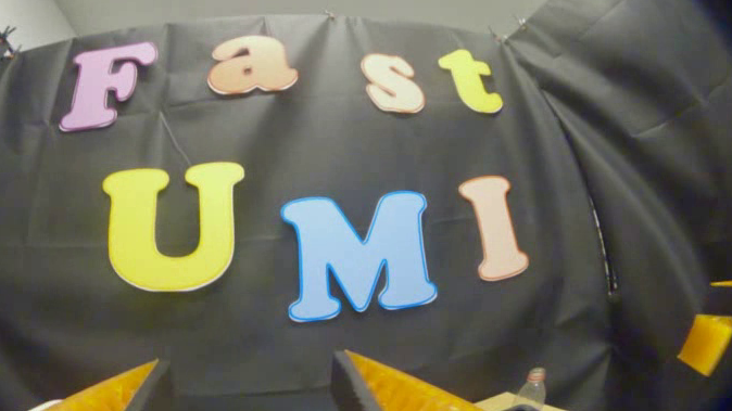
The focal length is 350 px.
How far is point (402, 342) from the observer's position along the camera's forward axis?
781 millimetres

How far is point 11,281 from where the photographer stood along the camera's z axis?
490 mm

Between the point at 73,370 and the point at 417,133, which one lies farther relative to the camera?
the point at 417,133

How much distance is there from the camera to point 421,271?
2.805ft

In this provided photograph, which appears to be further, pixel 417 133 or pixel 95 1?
pixel 95 1

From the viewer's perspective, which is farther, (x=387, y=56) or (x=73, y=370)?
(x=387, y=56)

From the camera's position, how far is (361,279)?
802mm

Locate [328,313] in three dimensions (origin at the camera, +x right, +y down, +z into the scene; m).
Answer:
(-0.073, 0.278, 0.754)

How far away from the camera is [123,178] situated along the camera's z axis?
27.11 inches

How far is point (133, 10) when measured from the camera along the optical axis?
6.063 ft

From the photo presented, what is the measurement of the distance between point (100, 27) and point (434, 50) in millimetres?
2619

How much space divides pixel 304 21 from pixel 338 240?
89.1cm

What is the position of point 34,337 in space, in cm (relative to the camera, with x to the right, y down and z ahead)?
(-74.1, 38.0, 48.0)

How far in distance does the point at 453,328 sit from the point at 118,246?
849mm

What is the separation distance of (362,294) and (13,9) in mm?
2567

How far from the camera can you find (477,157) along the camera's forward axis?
3.392 feet

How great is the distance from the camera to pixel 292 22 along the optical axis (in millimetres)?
1068

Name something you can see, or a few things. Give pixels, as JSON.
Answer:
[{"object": "small bottle", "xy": [531, 387]}]
